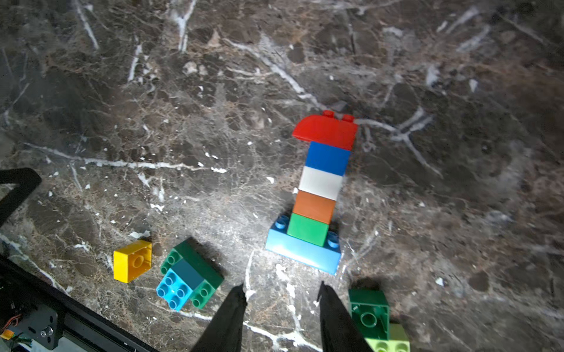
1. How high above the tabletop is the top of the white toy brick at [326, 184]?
Approx. 1.3 inches
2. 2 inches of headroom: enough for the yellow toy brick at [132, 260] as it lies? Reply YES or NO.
YES
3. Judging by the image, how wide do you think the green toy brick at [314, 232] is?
Approx. 0.7 inches
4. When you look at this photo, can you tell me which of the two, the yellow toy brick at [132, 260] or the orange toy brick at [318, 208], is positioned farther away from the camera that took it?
The yellow toy brick
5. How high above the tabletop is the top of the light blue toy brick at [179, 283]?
Approx. 1.6 inches
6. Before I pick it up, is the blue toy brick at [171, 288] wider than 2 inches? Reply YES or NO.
NO
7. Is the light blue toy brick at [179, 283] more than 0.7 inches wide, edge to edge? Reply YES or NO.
YES
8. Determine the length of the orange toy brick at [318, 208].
Approx. 1.2 inches
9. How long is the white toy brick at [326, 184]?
Approx. 1.3 inches
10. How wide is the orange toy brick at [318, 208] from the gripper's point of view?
Approx. 0.7 inches
